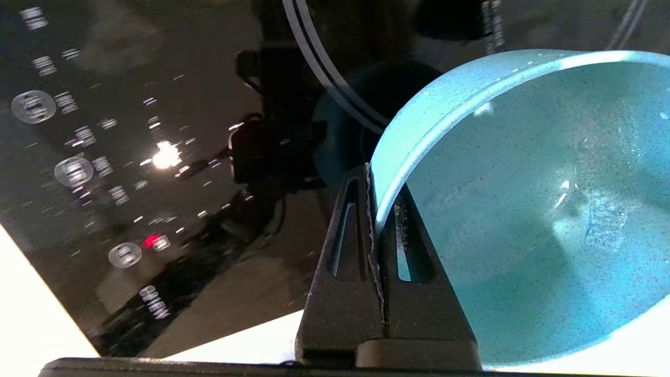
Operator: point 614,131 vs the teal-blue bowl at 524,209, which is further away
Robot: The teal-blue bowl at 524,209
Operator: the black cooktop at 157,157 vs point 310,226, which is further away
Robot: Point 310,226
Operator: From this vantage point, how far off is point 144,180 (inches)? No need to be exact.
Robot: Roughly 6 in
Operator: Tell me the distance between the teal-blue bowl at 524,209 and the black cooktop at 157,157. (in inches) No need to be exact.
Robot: Roughly 7 in
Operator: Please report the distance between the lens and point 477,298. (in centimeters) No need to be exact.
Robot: Roughly 15 cm
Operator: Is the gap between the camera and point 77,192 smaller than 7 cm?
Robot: Nope
